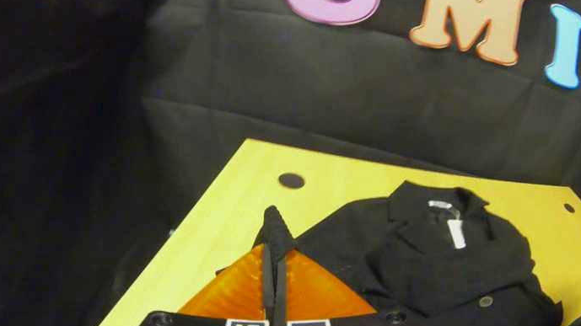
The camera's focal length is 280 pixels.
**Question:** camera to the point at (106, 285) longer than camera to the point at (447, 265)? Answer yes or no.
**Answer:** Yes

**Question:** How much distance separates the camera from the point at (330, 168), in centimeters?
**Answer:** Depth: 55.1 centimetres.

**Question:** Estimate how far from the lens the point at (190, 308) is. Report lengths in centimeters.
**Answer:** The camera is 8.1 centimetres from the point at (190, 308).

